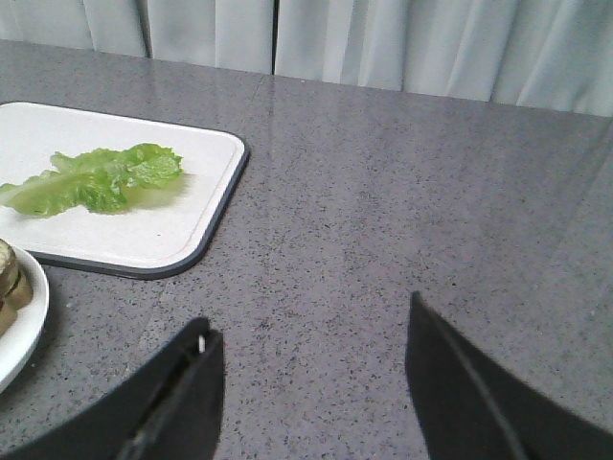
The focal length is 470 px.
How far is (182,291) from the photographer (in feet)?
1.223

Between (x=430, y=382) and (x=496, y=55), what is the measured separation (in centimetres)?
69.0

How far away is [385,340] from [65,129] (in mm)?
424

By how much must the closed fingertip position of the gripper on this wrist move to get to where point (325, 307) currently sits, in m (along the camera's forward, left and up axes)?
(0.257, -0.014, -0.038)

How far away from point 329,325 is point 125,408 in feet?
0.961

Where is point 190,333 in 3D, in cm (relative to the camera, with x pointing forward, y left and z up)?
(10.1, 2.4, -2.5)

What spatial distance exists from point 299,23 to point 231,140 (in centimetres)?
25.1

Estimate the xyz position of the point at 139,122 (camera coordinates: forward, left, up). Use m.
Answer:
(0.567, 0.196, 0.116)

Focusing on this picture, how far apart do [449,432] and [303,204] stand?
0.396 m

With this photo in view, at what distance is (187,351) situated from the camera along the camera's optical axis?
9.3cm

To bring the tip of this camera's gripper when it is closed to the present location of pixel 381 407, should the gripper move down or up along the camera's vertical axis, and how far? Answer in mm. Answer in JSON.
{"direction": "down", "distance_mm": 91}

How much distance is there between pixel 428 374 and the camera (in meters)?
0.098

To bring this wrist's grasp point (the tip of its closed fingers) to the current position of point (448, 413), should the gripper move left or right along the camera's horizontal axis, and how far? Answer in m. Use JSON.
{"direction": "right", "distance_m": 0.024}

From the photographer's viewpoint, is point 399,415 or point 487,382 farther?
point 399,415

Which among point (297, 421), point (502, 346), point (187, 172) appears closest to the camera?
point (297, 421)

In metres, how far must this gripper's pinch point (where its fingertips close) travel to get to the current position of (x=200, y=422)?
0.032

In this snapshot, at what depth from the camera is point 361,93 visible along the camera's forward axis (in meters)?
0.713

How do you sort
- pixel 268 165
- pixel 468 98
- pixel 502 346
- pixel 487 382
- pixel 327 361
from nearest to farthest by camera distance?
pixel 487 382 < pixel 327 361 < pixel 502 346 < pixel 268 165 < pixel 468 98

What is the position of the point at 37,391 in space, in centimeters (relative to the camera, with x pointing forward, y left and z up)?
(29.7, 16.6, -10.8)

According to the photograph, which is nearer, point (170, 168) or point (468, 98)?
point (170, 168)

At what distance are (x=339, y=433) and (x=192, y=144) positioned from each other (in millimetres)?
359

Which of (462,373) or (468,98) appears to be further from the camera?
(468,98)

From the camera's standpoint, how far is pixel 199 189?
0.472m

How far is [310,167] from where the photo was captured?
0.536 m

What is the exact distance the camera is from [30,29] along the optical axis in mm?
735

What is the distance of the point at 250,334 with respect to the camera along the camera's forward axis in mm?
346

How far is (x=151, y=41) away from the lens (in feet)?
2.397
